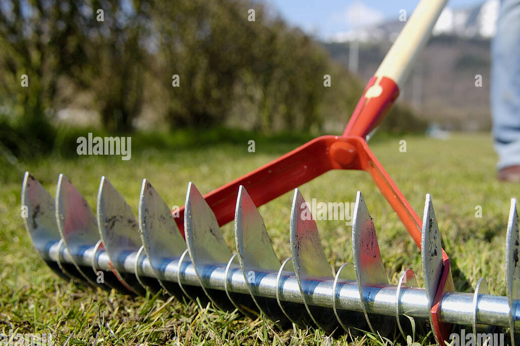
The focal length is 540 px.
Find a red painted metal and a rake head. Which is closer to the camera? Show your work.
Red painted metal: pixel (327, 161), depth ≈ 38.3 cm
Rake head: pixel (292, 278), depth ≈ 31.6 cm
Comparison: 31.6 < 38.3
Closer to the camera: rake head
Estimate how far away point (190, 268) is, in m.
0.339
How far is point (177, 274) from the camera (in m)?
0.339
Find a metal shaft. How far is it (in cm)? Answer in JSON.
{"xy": [380, 299], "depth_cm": 29.7}
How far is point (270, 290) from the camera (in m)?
0.317
